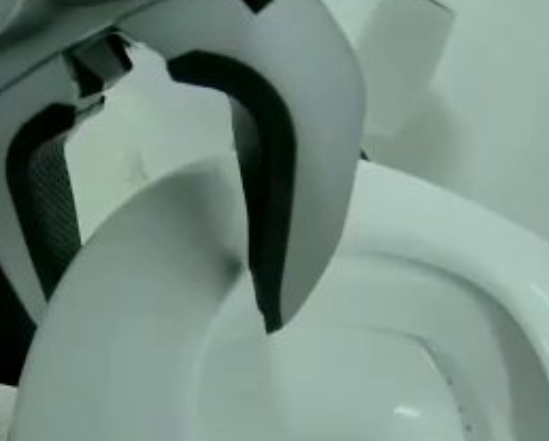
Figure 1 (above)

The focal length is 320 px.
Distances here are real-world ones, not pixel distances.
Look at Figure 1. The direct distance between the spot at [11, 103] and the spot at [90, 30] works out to 28 mm.
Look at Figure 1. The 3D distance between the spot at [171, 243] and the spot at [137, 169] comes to 859 mm.
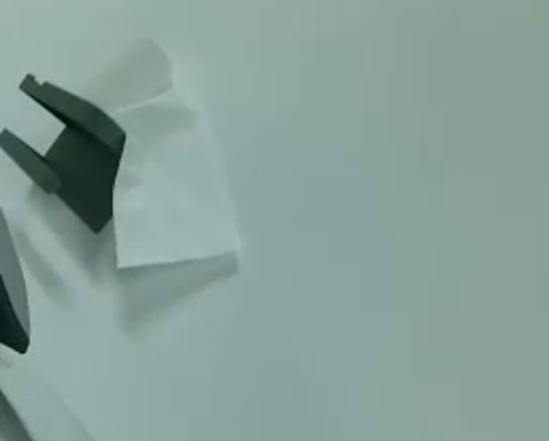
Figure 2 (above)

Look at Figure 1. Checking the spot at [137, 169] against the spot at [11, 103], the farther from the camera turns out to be the spot at [137, 169].
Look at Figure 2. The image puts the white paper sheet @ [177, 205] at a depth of 288 mm.
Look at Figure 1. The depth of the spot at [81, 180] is 813 mm.
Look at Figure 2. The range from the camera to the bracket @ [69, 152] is 357 mm.
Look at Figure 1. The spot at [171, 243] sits 122 mm from the camera.
